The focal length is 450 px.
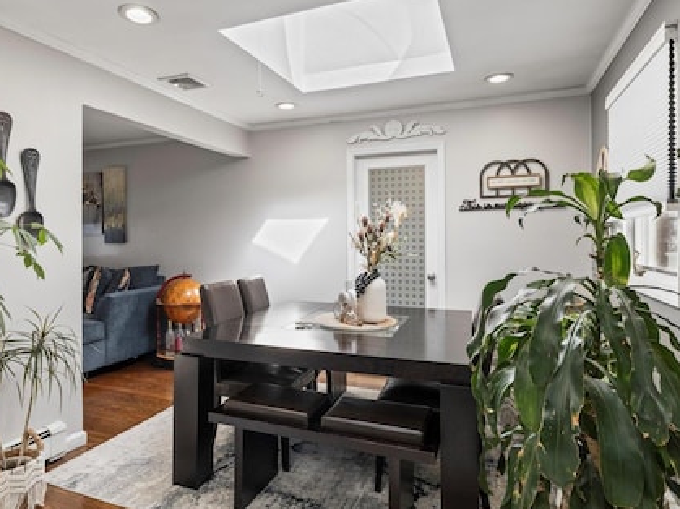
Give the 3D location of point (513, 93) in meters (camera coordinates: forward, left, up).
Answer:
(3.71, -1.40, 1.31)

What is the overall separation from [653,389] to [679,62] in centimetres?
147

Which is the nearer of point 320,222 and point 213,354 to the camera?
point 213,354

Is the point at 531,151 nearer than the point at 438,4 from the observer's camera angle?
No

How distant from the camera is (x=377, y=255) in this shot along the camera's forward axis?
256 cm

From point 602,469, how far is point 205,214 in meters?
4.49

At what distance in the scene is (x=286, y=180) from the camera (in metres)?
4.56

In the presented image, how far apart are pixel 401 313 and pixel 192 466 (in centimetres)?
149

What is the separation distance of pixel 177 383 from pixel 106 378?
2212 mm

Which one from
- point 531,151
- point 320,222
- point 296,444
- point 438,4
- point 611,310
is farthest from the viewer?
point 320,222

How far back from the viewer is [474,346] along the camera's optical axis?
4.71ft

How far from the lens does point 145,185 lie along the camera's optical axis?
17.1 feet

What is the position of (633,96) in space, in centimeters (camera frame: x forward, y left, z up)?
(239, -151, 82)

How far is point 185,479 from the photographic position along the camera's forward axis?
226 centimetres

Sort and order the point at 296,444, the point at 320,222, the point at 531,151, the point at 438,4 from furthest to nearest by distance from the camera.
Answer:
the point at 320,222 > the point at 531,151 > the point at 296,444 > the point at 438,4

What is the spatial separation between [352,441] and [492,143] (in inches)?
113

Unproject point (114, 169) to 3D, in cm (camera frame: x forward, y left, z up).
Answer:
(532, 272, 103)

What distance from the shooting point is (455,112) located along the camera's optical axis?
3.96 meters

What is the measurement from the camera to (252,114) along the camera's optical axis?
4.18 meters

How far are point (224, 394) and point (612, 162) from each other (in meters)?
2.66

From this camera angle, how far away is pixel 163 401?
3457 millimetres

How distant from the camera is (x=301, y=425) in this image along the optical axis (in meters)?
2.02

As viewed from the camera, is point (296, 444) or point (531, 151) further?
point (531, 151)
